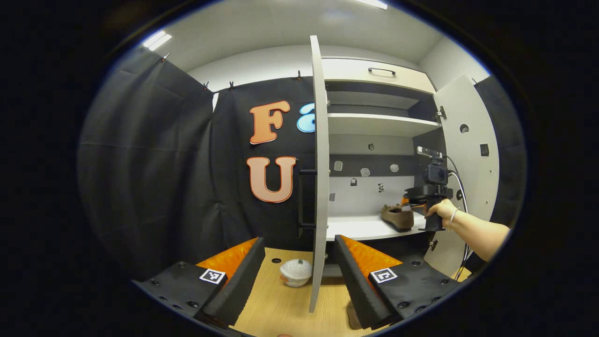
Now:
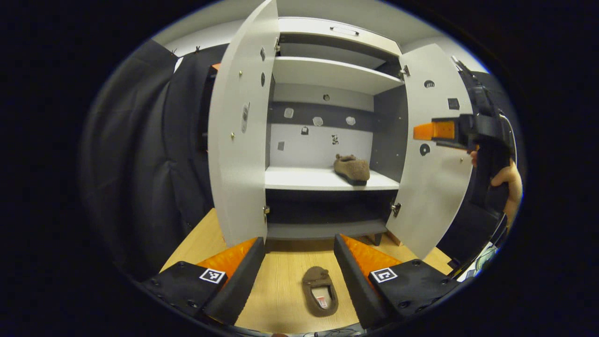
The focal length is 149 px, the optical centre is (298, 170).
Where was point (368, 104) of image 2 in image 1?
[408, 147]
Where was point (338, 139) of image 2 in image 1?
[383, 187]
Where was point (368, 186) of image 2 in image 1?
[411, 231]
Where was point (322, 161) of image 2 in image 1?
[370, 209]
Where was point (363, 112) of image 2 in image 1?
[405, 157]
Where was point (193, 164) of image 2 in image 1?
[241, 207]
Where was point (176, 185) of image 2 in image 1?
[223, 225]
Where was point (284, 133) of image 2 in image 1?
[335, 185]
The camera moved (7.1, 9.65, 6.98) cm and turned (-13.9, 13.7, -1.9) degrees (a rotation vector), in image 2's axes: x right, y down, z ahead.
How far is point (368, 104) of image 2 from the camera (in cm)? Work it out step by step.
Match in image 1: (408, 147)
Lens distortion: too large to triangulate
Depth ≈ 61.9 cm
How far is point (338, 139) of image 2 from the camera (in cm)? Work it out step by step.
Match in image 1: (383, 187)
Lens distortion: too large to triangulate
Depth ≈ 67.0 cm
